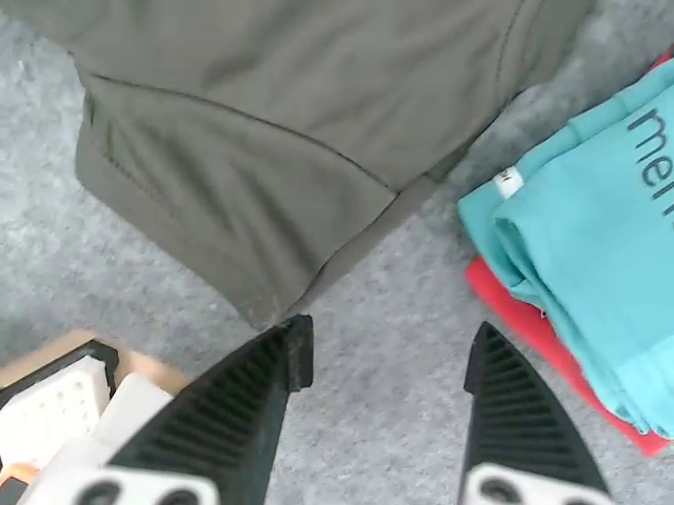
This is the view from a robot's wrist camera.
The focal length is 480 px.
Could you tell me how far apart the folded teal shirt at 590,242 and the red shirt at 527,316 really are? Reply in plain English.
Answer:
Close to 4.3 centimeters.
Estimate depth: the folded teal shirt at 590,242. Reply in plain English.
Answer:
19.7 centimeters.
Please tell me the depth of the red shirt at 527,316 as seen from the camera. Reply in plain English.
Answer:
21.9 centimeters.
What's the camera's distance to the point at 137,274? Reply in plain English.
Answer:
The point at 137,274 sits about 22.9 centimeters away.
Is the point at 314,276 further away from the camera than the point at 559,135? Write 1 for yes and 0 for no.
Answer:
1
So which is further, the point at 262,364 or the point at 500,189? Reply in plain English.
Answer:
The point at 500,189 is further.
Camera distance of the point at 241,169? Reply in plain English.
Answer:
Depth: 21.7 centimeters.
